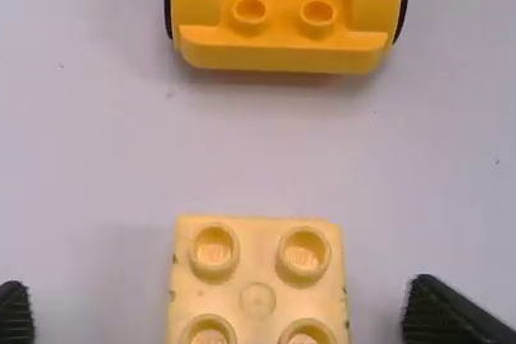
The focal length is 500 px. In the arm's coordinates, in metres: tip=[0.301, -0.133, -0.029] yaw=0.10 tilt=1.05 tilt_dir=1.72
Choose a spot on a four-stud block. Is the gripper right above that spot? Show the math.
Four-stud block: at (256, 300)
Spot straight below the gripper: (218, 306)
Error right in the image ≈ 0.007 m
Error up in the image ≈ -0.002 m
Image right, in the arm's axes = (cos(yaw), sin(yaw)) = (cos(0.10), sin(0.10)) = (0.995, 0.100)
Image up, in the arm's axes = (-sin(yaw), cos(yaw)) = (-0.100, 0.995)
Move = error right × image right + error up × image up = 0.007 × (0.995, 0.100) + (-0.002) × (-0.100, 0.995) = (0.007, -0.001) m
Target = tip + move = (0.301, -0.133) + (0.007, -0.001) = (0.308, -0.134) m
Distance to move = √(0.007² + (-0.001)²) = 0.007 m
Lined up (within 0.02 m)? 0.007 < 0.02, so yes
